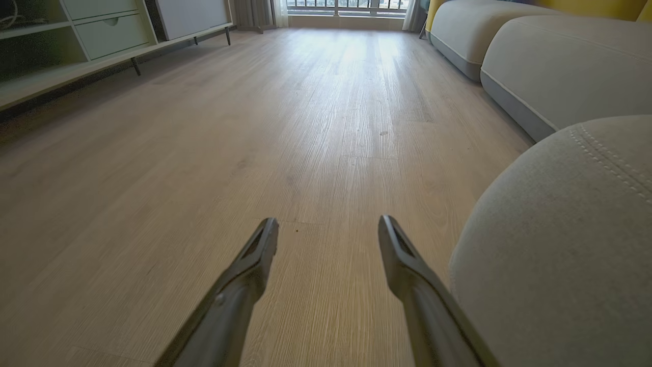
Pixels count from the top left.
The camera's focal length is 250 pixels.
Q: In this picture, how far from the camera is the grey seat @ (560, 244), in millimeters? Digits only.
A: 177
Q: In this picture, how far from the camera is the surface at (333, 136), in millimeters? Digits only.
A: 905
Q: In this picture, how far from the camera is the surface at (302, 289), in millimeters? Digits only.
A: 451
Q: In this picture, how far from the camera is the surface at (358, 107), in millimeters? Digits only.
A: 1113
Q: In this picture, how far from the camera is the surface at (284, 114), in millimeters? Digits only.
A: 1062
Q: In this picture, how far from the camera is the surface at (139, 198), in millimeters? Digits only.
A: 646
